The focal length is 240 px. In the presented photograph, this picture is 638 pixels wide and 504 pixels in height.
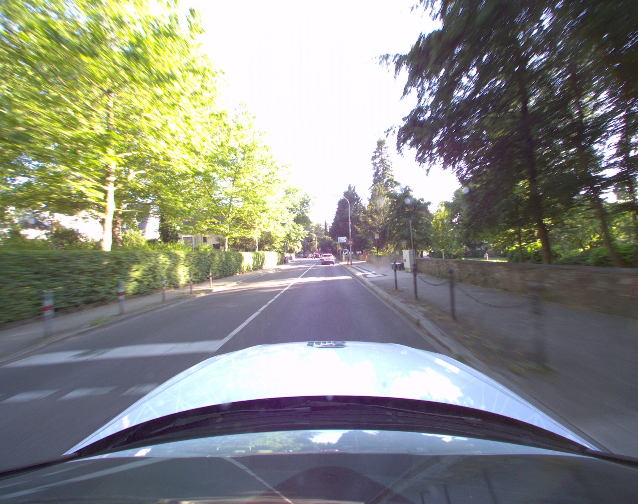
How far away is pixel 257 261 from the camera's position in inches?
1015

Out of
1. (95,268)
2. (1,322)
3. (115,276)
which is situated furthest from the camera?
(115,276)

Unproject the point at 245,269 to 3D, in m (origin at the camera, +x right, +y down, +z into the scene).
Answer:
(-7.24, 1.72, 22.14)

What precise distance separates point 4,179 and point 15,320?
5.62m

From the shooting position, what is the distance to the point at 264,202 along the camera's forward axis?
81.7 ft

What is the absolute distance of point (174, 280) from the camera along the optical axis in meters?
11.9

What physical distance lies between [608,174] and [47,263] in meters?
14.9

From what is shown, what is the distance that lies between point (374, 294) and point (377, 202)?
23258mm

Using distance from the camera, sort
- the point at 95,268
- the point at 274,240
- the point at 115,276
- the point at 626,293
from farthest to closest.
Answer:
the point at 274,240 → the point at 115,276 → the point at 95,268 → the point at 626,293

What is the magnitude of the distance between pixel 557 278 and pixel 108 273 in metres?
12.9

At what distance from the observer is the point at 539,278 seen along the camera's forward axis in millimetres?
5781

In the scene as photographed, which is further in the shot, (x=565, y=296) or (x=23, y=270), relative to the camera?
(x=23, y=270)

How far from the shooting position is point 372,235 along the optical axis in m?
29.2

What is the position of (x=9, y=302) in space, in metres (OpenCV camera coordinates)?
(-7.49, 1.22, 5.70)

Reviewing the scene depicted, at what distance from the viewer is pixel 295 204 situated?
45.2m

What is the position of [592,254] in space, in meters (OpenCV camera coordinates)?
(16.35, 0.25, 14.53)

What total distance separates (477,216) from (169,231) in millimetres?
37974

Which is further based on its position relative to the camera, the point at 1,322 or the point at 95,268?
the point at 95,268

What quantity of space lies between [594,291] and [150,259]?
13.9m

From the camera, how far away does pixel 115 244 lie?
26.7 meters

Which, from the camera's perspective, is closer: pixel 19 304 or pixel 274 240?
pixel 19 304

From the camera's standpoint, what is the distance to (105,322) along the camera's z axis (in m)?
6.18

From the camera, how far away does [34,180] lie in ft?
31.4
